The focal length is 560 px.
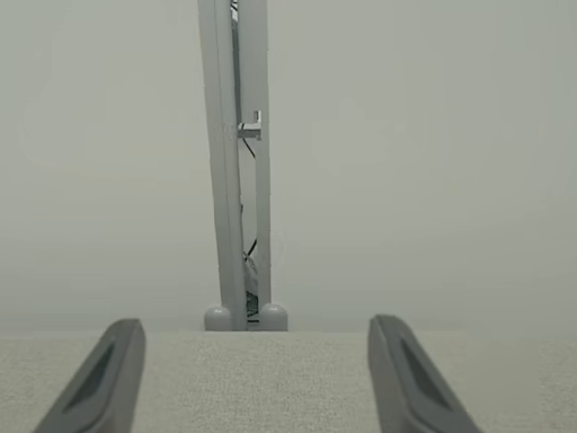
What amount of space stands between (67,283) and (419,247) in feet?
1.554

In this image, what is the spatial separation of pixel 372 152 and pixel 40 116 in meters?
0.404

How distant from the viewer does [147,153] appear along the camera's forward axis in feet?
2.252

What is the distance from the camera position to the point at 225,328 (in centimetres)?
75.2

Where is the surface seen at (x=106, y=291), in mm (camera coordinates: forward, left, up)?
(738, 250, -102)

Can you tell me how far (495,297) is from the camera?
2.462 ft

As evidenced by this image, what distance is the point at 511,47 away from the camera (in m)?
0.653

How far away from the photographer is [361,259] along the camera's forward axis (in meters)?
0.736

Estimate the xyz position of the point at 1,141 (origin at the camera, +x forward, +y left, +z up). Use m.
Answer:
(0.675, 0.355, 0.093)

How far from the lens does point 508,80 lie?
0.664 metres

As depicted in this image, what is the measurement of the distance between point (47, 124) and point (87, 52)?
0.328 feet

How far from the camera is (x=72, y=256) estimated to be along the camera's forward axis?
72.3 cm

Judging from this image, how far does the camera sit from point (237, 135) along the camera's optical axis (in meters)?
0.693

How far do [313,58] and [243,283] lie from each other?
0.299m

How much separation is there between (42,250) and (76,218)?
6.9 cm

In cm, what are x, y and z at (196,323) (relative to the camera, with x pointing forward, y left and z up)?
(76.0, 13.0, -14.9)

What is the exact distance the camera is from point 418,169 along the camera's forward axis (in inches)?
27.47

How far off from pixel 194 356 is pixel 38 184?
1.305 feet
